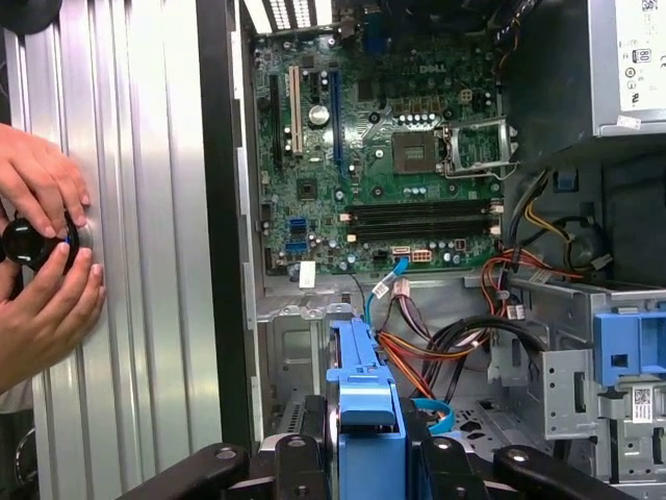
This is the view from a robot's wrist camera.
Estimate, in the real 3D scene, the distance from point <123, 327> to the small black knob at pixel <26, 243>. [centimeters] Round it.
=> ~13 centimeters
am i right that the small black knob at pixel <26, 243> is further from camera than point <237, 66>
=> Yes
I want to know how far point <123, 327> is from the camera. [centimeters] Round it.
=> ~45 centimeters
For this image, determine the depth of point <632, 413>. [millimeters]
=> ~275 millimeters
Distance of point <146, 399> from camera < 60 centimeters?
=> Yes
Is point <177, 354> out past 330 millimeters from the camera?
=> Yes
